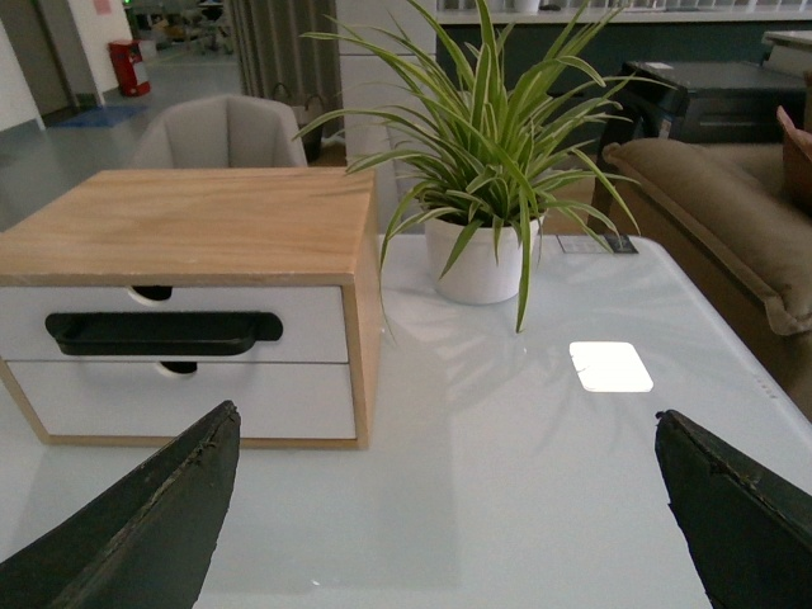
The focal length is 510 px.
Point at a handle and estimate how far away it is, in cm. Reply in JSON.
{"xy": [230, 333], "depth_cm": 40.9}
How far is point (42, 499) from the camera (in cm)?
46.4
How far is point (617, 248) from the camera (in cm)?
89.5
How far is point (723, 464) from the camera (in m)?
0.081
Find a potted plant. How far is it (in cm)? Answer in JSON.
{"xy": [484, 149], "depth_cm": 61.7}
